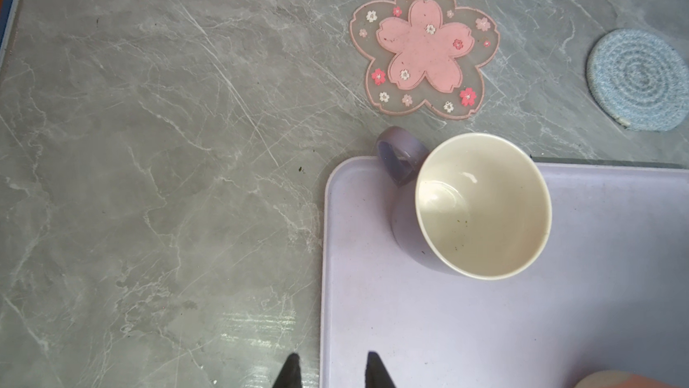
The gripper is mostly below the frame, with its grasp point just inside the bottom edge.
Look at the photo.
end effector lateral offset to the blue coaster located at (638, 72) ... right: 31.6 centimetres
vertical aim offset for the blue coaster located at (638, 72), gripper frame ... up: 7.9 centimetres
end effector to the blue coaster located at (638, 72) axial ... 24.7 centimetres
